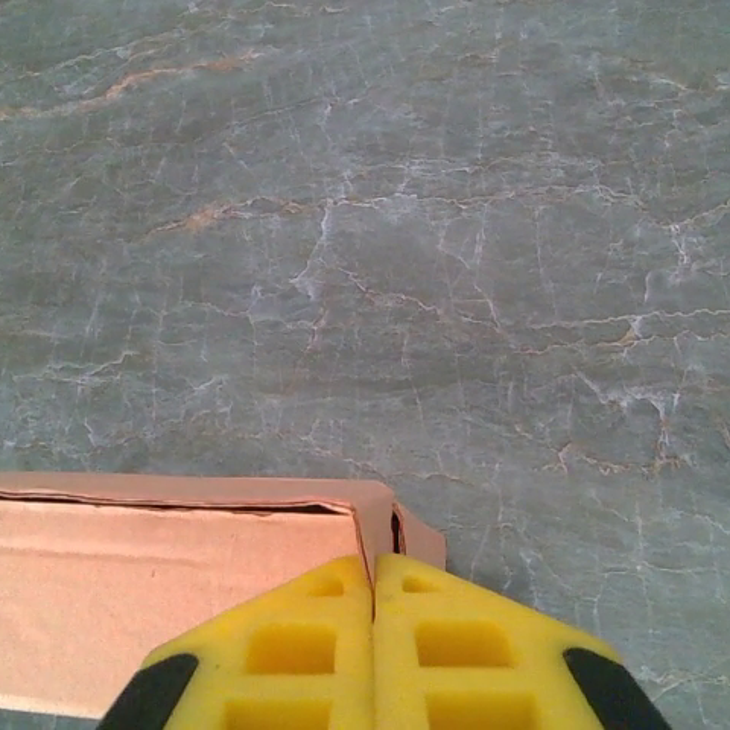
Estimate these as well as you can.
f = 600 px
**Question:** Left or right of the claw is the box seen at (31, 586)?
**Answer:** left

